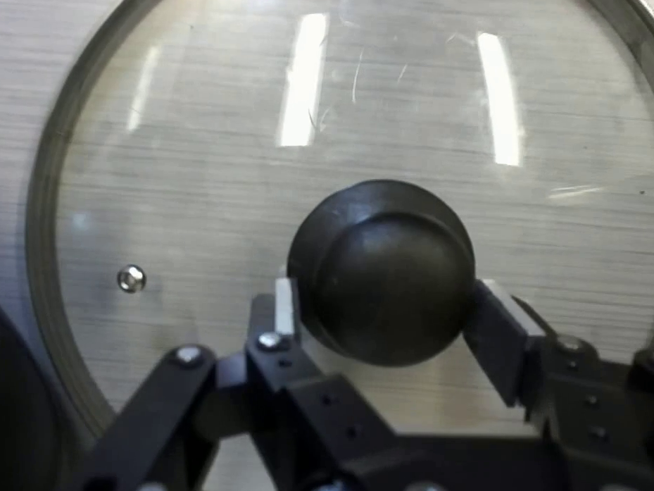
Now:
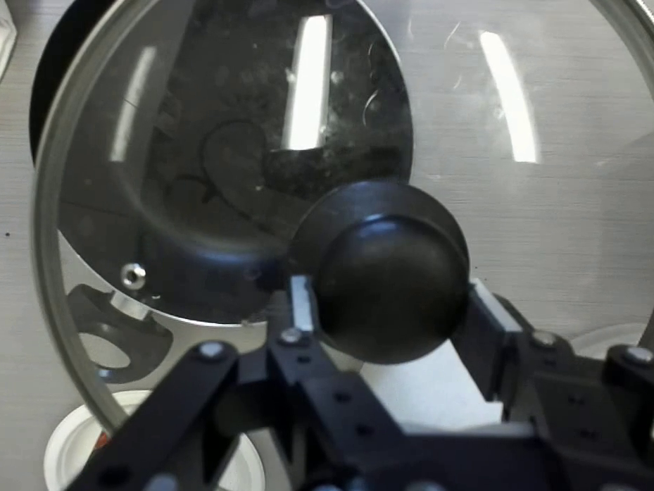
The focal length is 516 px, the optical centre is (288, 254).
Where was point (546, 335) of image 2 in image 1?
on the gripper
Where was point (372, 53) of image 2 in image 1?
moved
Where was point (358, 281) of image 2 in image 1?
moved
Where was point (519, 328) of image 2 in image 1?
on the gripper
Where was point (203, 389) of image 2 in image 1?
on the gripper
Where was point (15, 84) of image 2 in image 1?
out of view
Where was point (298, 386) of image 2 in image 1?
on the gripper
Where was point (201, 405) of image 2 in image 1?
on the gripper
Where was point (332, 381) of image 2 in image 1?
on the gripper
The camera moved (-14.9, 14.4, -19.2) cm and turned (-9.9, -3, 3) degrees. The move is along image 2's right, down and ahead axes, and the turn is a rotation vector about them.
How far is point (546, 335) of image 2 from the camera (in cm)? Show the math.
Match in image 1: it moves with the camera, so can't triangulate
Depth by eye ≈ 12.7 cm
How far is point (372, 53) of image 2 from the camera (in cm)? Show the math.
Match in image 1: it moved, so can't triangulate
Depth by eye ≈ 18.6 cm
